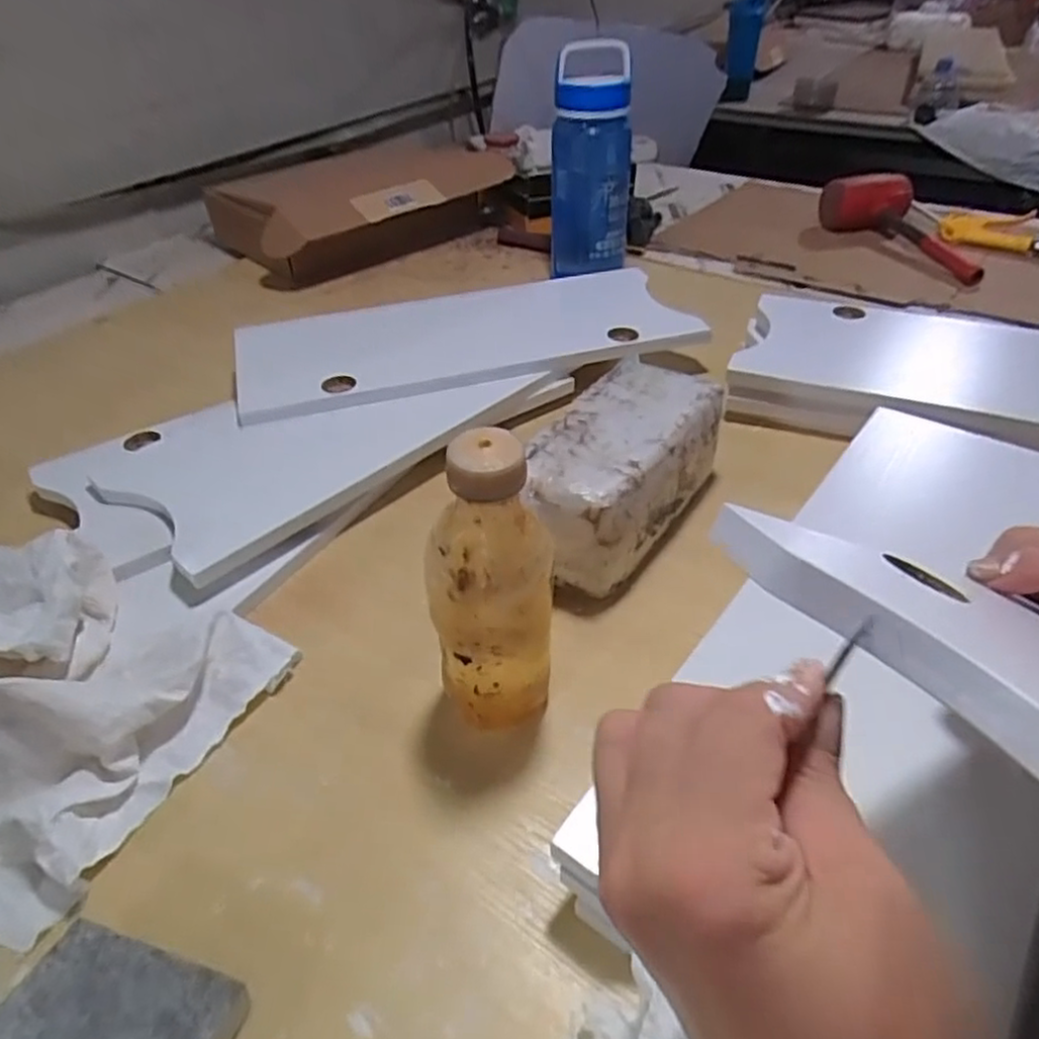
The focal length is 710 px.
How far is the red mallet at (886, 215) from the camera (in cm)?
112.1
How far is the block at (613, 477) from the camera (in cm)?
58.9
